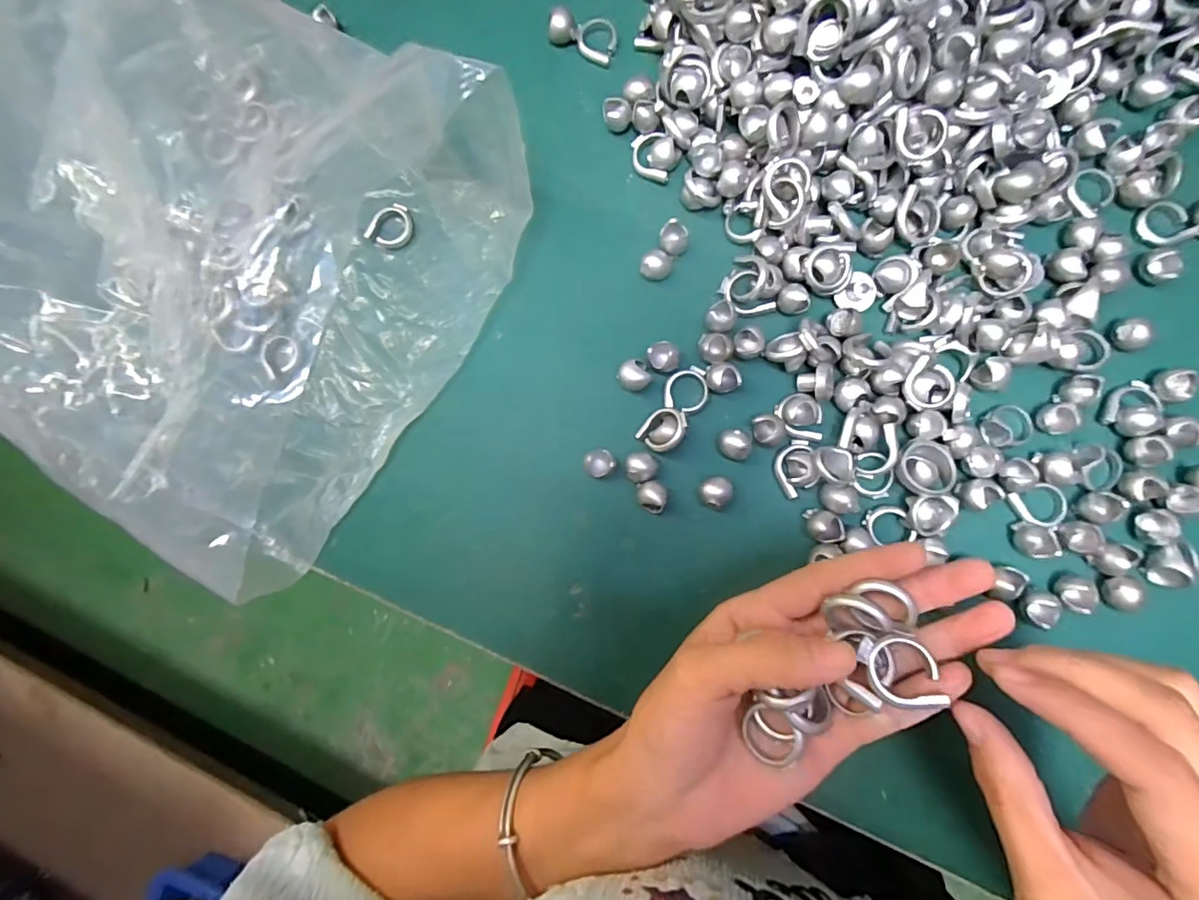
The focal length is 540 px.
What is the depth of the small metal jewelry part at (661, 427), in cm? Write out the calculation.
Endpoints: (681, 411), (649, 449)
Physical span ≈ 2.6 cm
Span in the image = √((681 - 649)² + (449 - 411)²) = 50 px
Depth = focal length · physical span / span in the image = 540 · 2.6 / 50 = 28.1 cm
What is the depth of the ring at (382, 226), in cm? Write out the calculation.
Endpoints: (405, 206), (381, 248)
Physical span ≈ 2.7 cm
Span in the image = √((405 - 381)² + (248 - 206)²) = 48 px
Depth = focal length · physical span / span in the image = 540 · 2.7 / 48 = 30.4 cm
